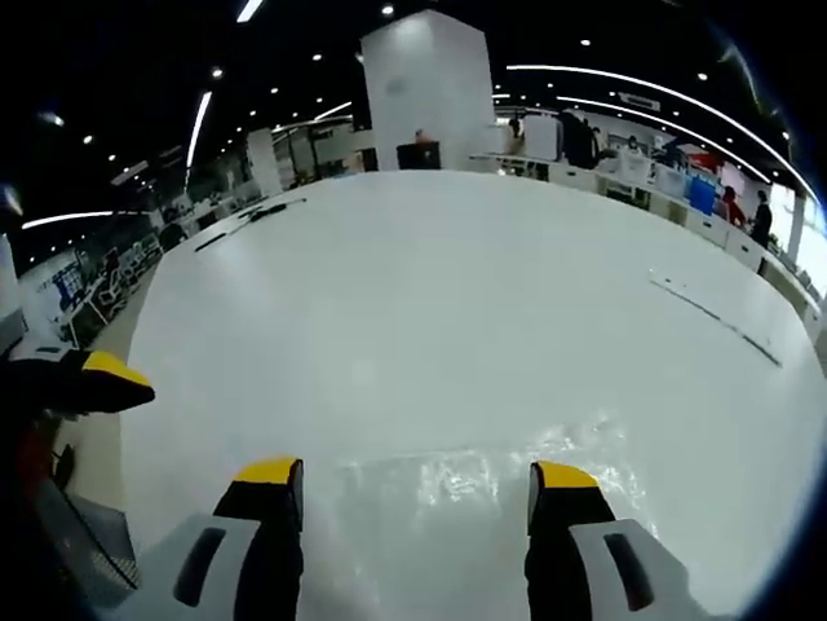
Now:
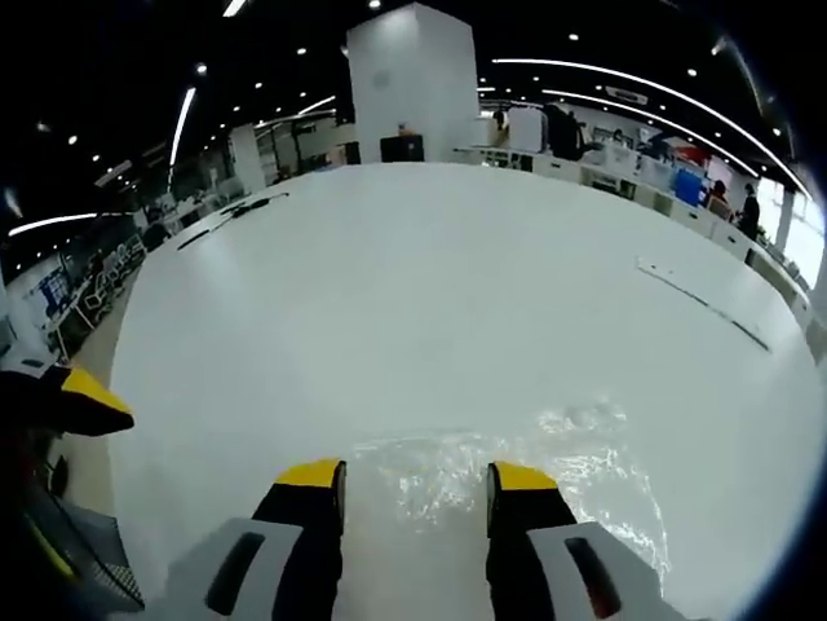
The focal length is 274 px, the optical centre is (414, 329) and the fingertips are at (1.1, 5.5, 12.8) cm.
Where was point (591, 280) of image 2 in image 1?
[604, 295]
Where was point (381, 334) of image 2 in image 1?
[398, 346]
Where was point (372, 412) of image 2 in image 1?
[388, 422]
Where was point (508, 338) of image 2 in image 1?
[519, 354]
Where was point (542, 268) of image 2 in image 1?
[556, 283]
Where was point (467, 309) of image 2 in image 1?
[481, 323]
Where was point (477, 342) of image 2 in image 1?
[489, 357]
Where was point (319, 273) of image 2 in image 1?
[338, 283]
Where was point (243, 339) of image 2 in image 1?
[262, 345]
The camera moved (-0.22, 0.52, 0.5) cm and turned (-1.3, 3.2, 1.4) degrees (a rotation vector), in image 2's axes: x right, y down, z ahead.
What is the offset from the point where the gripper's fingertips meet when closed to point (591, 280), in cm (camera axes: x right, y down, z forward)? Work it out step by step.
Same point in image 1: (604, 295)
Lens distortion: too large to triangulate
Estimated depth ≈ 24.4 cm
Right of the camera ≈ 18.7 cm
Down from the camera ≈ -5.3 cm
Offset = (right, down, depth) - fingertips = (18.7, -5.3, 24.4) - (1.1, 5.5, 12.8) = (17.6, -10.8, 11.6) cm
Between the fingers? no
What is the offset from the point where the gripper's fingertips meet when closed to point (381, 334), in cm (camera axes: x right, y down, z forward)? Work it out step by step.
Same point in image 1: (398, 346)
Lens distortion: small
With the camera's turn undone = (398, 346) rotated by (1.3, -3.2, -1.4) degrees = (383, 340)
Disparity in y = 340 - 334 = 6 px, too small to triangulate
Estimated depth ≈ 20.6 cm
Right of the camera = (x - centre x) * depth / focal length = (381 - 414) * 20.6 / 274 = -2.5 cm
Down from the camera = (y - centre y) * depth / focal length = (334 - 329) * 20.6 / 274 = 0.4 cm
Offset = (right, down, depth) - fingertips = (-2.5, 0.4, 20.6) - (1.1, 5.5, 12.8) = (-3.6, -5.1, 7.8) cm
Between the fingers? no
